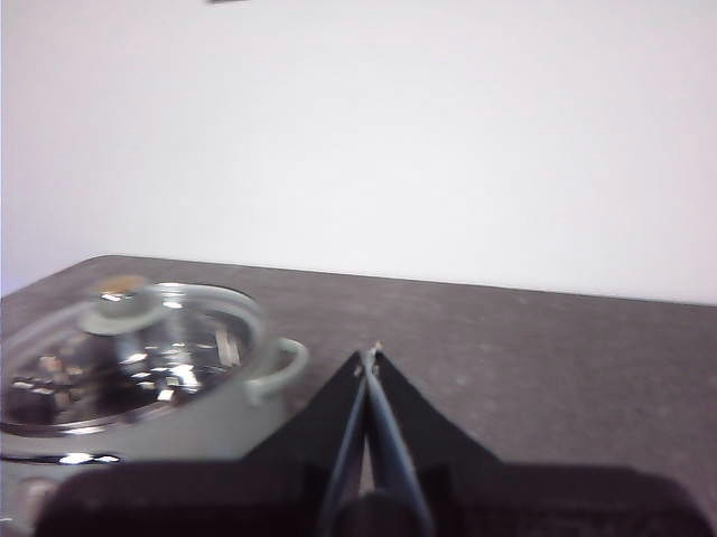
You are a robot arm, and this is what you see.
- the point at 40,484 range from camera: 344 millimetres
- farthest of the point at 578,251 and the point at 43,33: The point at 43,33
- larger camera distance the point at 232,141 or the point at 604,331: The point at 232,141
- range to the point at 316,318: 764 millimetres
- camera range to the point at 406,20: 722 millimetres
